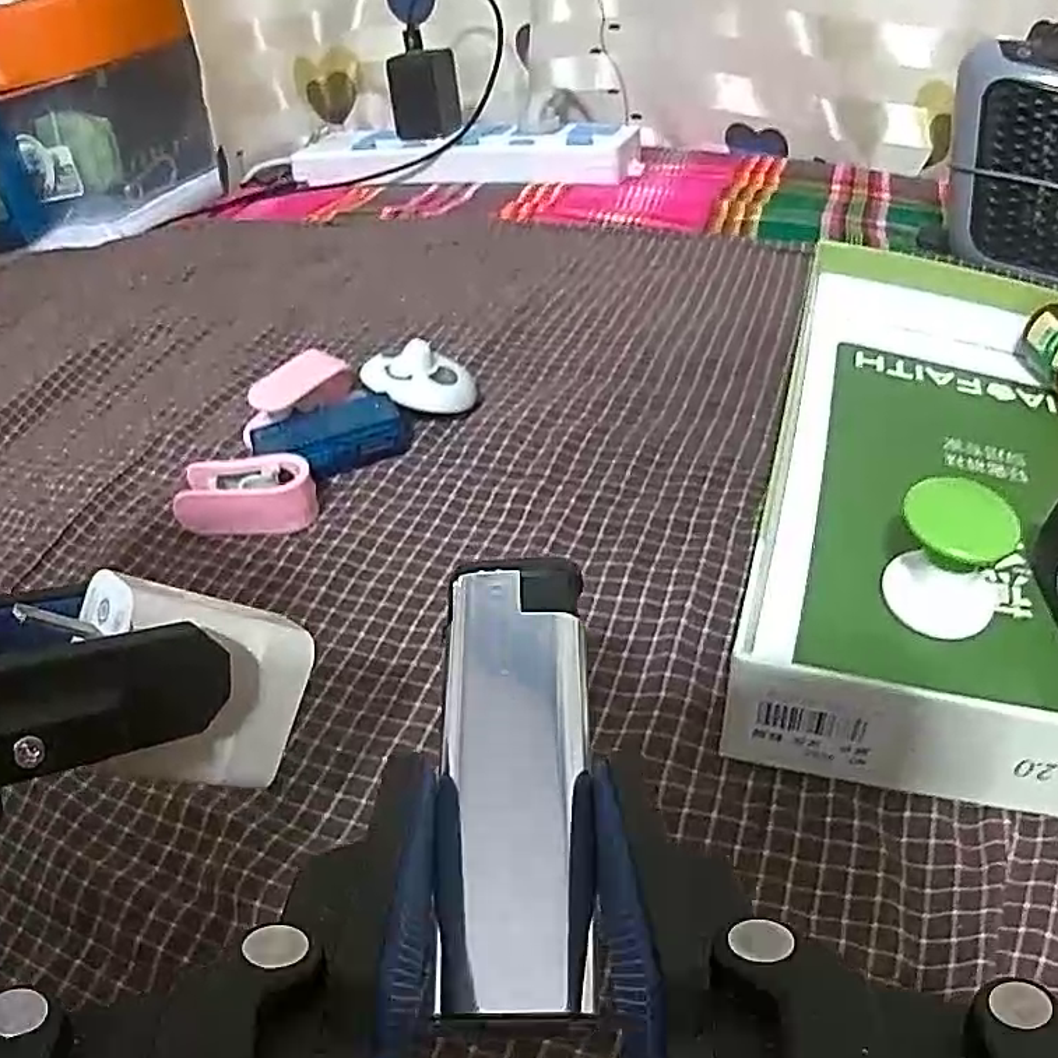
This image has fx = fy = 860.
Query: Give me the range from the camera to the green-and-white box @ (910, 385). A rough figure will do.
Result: 0.30 metres
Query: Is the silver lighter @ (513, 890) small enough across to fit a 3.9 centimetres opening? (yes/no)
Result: Yes
